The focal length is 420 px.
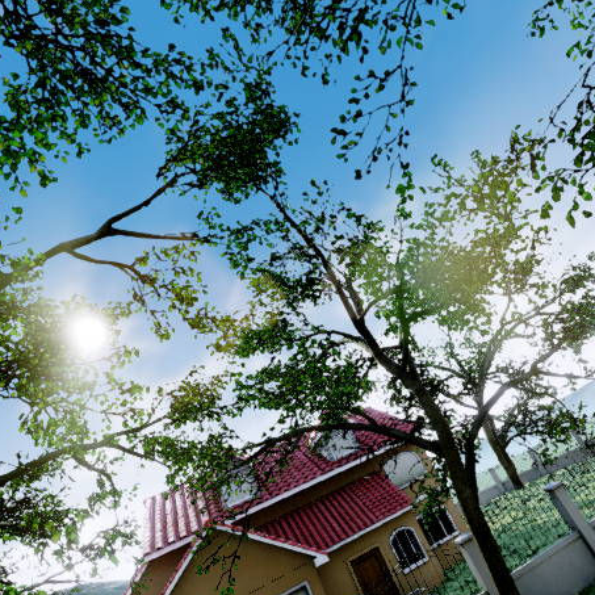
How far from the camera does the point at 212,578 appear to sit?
47.5 feet

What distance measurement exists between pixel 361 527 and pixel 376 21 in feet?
64.7

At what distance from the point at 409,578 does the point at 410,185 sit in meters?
18.6

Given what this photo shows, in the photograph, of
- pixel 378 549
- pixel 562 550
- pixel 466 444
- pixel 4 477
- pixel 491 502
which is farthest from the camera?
pixel 491 502

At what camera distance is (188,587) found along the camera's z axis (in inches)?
561

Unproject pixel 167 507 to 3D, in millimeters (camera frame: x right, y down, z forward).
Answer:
(-7046, 11401, 23021)

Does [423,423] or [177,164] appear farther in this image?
[423,423]

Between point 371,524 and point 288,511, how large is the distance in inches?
169

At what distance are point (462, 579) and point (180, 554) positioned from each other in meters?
12.5

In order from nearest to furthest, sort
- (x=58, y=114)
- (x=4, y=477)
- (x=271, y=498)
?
(x=58, y=114) < (x=4, y=477) < (x=271, y=498)

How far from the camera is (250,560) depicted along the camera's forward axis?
14918 mm

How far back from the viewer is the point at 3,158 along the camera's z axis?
6.09 metres

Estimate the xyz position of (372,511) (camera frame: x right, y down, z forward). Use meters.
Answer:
(3.58, 10.19, 20.12)

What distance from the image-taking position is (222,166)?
11.2m

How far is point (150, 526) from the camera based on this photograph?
70.6ft

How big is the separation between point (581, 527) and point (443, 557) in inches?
407

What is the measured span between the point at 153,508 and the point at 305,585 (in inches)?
485

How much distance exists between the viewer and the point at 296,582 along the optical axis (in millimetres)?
14748

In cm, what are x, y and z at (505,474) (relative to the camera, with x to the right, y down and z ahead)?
(2875, 2450, 5820)

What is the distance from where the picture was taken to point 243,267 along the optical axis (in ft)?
49.2

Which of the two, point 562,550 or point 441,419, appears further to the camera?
point 562,550

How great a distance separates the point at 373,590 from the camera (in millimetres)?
18290
